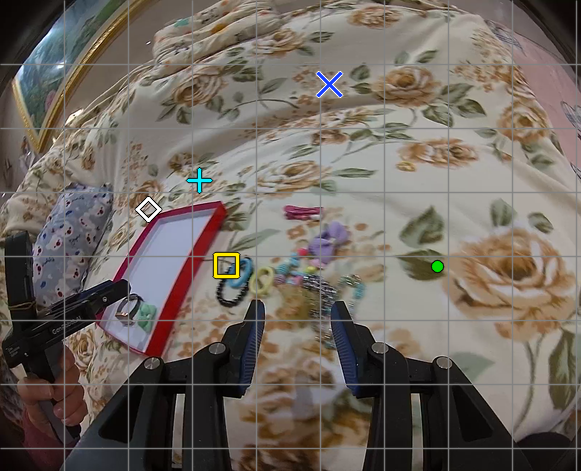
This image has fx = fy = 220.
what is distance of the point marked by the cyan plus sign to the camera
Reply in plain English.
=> The point marked by the cyan plus sign has a depth from the camera of 22.1 inches.
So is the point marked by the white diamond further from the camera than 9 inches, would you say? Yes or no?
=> yes
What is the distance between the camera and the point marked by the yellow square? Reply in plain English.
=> In this image, the depth of the point marked by the yellow square is roughly 11.9 inches.
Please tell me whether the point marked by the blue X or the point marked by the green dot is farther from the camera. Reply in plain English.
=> Of the two, the point marked by the blue X and the point marked by the green dot, the farther is the point marked by the blue X.
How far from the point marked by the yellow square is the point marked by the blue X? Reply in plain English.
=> The point marked by the yellow square lies at a distance from the point marked by the blue X of about 20.1 inches.
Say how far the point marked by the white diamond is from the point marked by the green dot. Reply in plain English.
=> Measured in 3D, the distance from the point marked by the white diamond to the point marked by the green dot is 29.2 inches.
